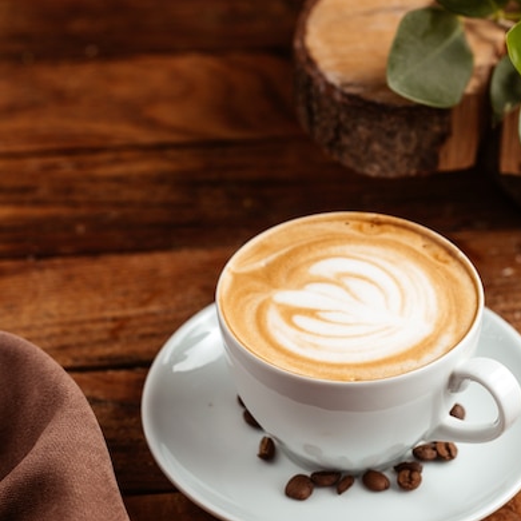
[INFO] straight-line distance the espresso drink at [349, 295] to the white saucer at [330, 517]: 3.2 in.
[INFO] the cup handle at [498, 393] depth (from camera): 23.2 in.
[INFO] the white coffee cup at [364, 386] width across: 3.7 in.
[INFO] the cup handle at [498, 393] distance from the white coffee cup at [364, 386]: 1.9 in.
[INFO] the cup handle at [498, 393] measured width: 1.1 in.
